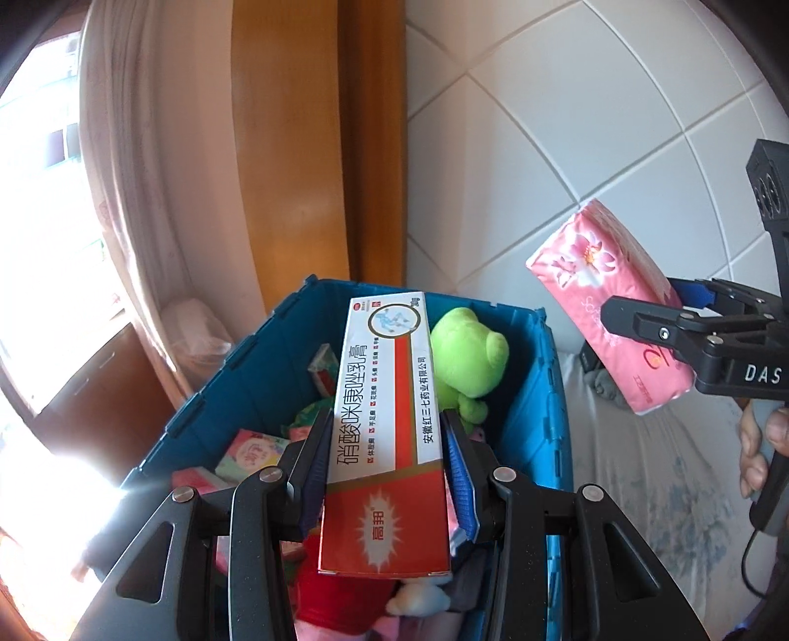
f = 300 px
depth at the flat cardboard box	0.109 m.
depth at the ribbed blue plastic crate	0.340 m.
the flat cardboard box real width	0.039 m.
